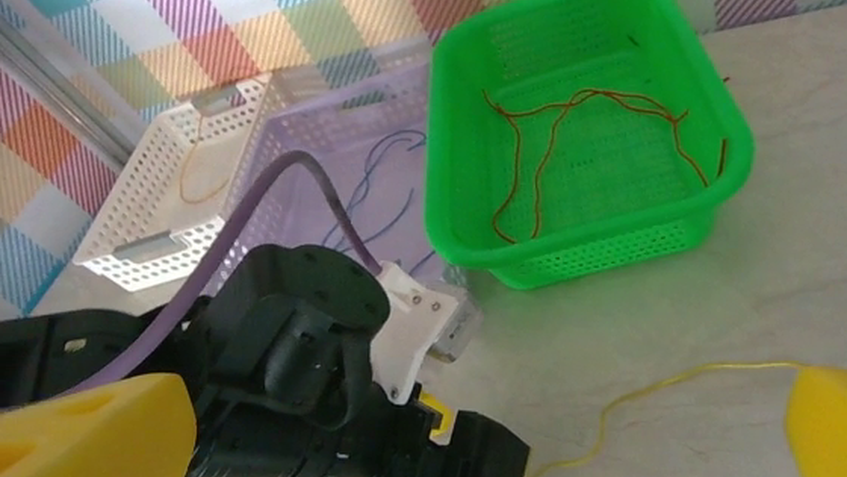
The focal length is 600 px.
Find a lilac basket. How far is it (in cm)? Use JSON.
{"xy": [360, 126], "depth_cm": 77.1}
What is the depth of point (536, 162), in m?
0.635
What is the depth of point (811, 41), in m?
0.624
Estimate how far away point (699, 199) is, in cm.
42.0
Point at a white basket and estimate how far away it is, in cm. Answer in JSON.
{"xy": [145, 240], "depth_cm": 66.1}
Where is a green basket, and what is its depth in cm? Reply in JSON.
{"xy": [623, 199], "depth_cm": 55.9}
